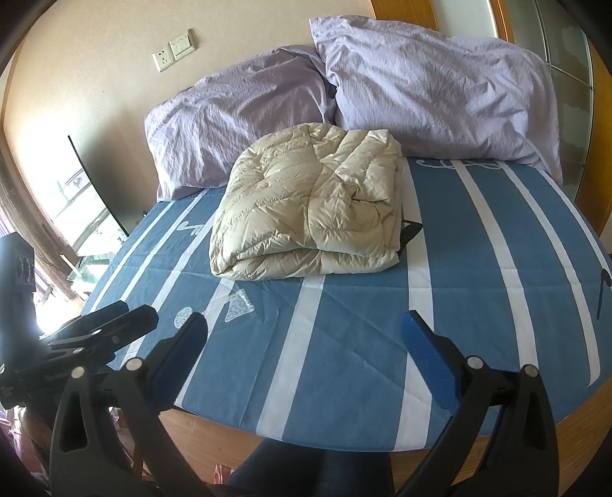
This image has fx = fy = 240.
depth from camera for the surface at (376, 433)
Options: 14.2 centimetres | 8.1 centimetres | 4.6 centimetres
14.2 centimetres
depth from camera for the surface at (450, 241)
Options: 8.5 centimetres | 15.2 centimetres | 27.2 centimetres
27.2 centimetres
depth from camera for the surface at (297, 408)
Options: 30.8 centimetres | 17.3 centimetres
17.3 centimetres
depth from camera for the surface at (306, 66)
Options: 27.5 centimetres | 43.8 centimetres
43.8 centimetres
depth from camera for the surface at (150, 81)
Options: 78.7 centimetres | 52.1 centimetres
52.1 centimetres
